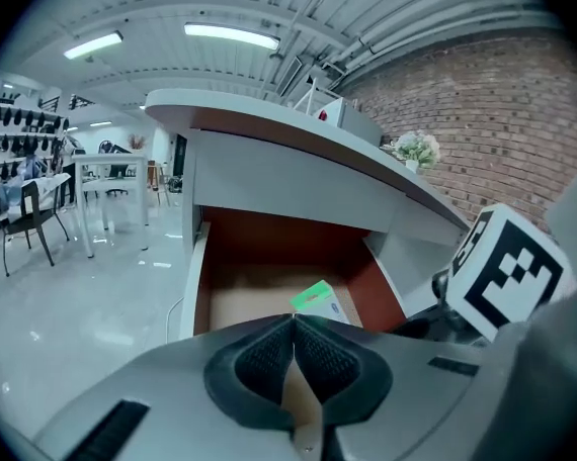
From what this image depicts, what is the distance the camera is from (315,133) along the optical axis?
0.354 ft

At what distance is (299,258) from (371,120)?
1.513 m

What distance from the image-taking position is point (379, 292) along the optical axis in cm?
25.1

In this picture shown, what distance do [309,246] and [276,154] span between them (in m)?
0.200

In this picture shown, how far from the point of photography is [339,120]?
105.5 cm

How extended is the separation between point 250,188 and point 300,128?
81 mm

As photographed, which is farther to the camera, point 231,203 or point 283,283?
point 283,283

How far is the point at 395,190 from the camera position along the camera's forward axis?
219 millimetres

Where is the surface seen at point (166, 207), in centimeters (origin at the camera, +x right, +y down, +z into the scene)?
(-218.1, -42.8, 232.7)

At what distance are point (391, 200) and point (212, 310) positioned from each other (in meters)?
0.349

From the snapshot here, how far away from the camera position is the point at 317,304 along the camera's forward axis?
0.173 meters

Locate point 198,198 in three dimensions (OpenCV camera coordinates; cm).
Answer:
(-9.5, -3.5, 15.0)

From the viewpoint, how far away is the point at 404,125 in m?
1.033

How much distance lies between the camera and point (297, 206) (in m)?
0.185

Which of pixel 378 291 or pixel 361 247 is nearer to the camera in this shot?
pixel 378 291

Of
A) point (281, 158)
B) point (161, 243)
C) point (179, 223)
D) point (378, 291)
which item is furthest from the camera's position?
point (179, 223)

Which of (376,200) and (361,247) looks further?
(361,247)

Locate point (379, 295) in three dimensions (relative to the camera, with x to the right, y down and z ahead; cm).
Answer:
(17.1, 12.2, 24.9)

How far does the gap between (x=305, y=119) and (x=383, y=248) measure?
284mm

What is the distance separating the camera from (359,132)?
1.145 metres

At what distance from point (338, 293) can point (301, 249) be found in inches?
5.16

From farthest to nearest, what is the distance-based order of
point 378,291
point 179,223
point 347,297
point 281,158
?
1. point 179,223
2. point 347,297
3. point 378,291
4. point 281,158

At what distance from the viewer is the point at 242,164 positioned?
0.146m
